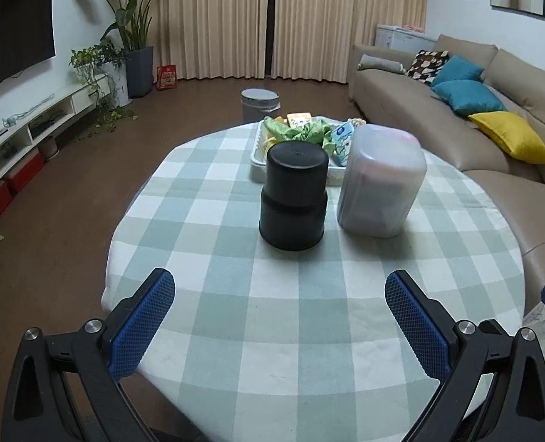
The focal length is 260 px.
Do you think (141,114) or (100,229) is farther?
(141,114)

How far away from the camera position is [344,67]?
2.496m

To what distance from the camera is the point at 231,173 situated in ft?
1.440

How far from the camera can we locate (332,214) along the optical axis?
0.365 m

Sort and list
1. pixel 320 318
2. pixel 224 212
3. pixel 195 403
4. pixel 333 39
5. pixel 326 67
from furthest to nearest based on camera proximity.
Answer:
1. pixel 326 67
2. pixel 333 39
3. pixel 224 212
4. pixel 320 318
5. pixel 195 403

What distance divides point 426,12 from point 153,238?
10.902 feet

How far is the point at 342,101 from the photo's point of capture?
2147 mm

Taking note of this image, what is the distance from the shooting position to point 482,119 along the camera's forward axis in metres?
0.843

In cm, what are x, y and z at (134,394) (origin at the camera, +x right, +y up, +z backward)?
(-41.2, -53.2, -55.5)

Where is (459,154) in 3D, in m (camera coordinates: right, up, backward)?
(0.710, 0.237, -0.759)

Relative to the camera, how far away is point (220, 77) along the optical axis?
266.5 centimetres

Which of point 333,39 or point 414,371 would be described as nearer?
point 414,371

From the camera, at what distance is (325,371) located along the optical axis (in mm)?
209

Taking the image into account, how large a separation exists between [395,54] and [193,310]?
241.2 centimetres

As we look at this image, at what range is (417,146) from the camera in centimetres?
28.3

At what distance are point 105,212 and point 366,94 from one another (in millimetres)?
1845

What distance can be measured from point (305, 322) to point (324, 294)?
40 mm

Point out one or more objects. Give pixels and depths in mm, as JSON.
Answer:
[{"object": "matte black cylinder container", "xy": [294, 195], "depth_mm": 272}, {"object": "counter", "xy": [301, 328], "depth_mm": 243}, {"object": "white plastic tray", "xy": [258, 160], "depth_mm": 433}, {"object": "frosted translucent plastic tub", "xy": [380, 183], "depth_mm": 268}, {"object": "small blue packet", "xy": [343, 138], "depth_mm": 445}]
